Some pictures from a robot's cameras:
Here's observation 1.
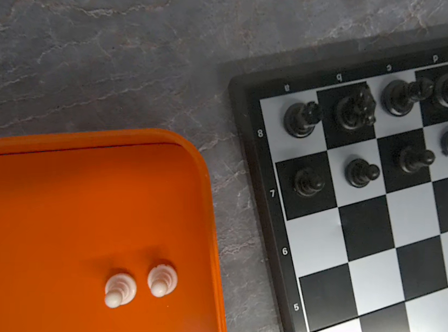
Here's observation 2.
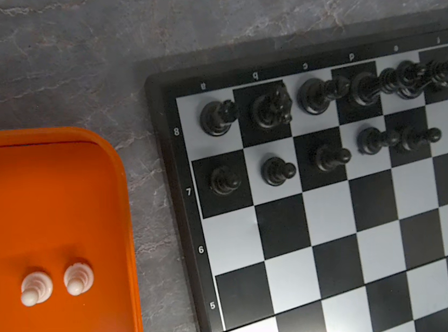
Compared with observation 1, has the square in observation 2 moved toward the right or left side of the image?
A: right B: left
B
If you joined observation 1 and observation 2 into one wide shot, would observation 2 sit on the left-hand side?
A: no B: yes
A
